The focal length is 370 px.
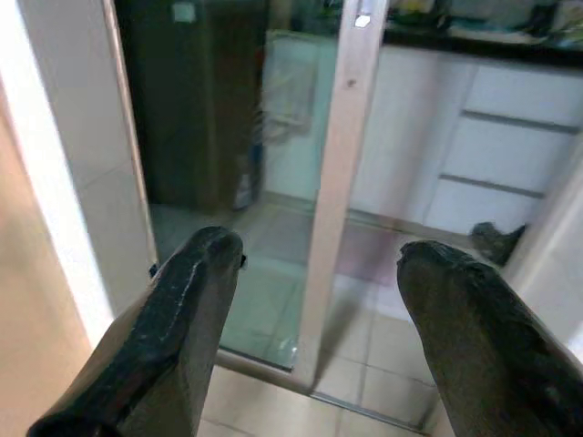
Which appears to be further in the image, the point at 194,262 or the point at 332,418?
the point at 332,418

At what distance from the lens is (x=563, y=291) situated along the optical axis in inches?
18.47

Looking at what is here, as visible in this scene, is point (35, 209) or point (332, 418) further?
point (332, 418)

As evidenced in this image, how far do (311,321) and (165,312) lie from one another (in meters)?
0.76

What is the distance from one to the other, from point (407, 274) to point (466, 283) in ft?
0.09

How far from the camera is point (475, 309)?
0.07 m

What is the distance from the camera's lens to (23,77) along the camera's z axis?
46.2cm

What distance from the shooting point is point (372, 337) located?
107.9cm

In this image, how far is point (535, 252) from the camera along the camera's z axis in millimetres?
534

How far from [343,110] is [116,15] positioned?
0.37m

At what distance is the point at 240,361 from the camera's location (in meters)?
0.93

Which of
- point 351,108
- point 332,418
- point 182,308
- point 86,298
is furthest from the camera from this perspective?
point 332,418

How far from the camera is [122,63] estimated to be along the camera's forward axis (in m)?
0.59

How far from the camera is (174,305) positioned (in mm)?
62

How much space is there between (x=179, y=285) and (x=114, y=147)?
24.74 inches

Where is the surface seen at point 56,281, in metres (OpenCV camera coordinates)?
(-0.426, 0.121, 0.666)

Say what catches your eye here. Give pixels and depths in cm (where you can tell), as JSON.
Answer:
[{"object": "sliding glass door", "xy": [274, 182]}, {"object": "pale metal frame post", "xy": [342, 173], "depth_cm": 57.0}]

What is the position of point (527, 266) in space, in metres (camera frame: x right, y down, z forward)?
(0.349, 0.076, 0.545)
